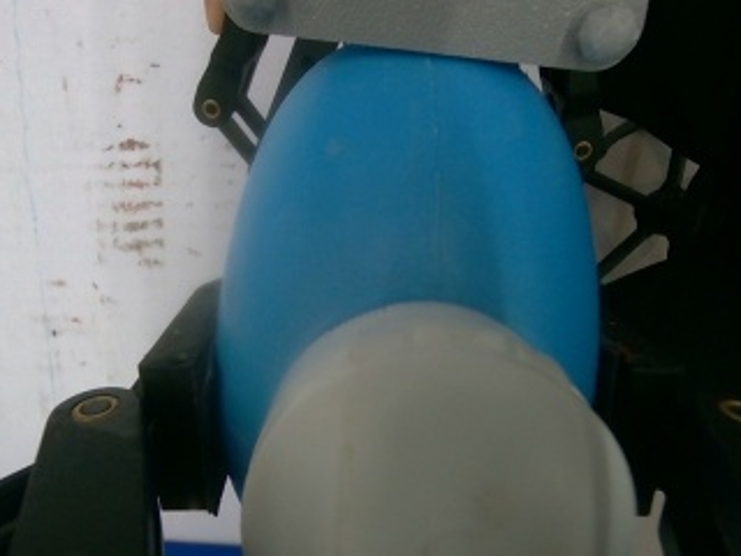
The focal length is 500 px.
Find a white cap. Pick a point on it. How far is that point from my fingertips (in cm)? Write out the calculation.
Where the fingertips would meet: pixel (378, 312), depth ≈ 11.4 cm
White cap: pixel (436, 450), depth ≈ 5.4 cm
Forward = object depth - fingertip depth = 5.4 - 11.4 = -6.0 cm
Right of the fingertips ≈ 0.1 cm
Down from the fingertips ≈ 1.1 cm
Distance = √(forward² + right² + down²) = √((-6.0)² + 0.1² + 1.1²) = 6.1 cm
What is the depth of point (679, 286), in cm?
49.0
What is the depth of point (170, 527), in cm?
34.7
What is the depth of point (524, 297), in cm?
7.3
